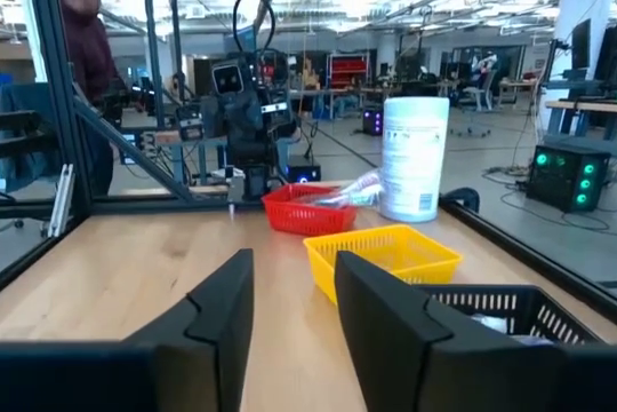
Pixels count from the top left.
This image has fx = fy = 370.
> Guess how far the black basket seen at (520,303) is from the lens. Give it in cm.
35.8
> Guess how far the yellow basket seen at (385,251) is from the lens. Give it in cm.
51.0
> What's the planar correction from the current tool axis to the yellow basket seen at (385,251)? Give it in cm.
15.7 right, then 18.3 down
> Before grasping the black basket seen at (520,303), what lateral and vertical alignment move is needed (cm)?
24.0 right, then 16.0 down
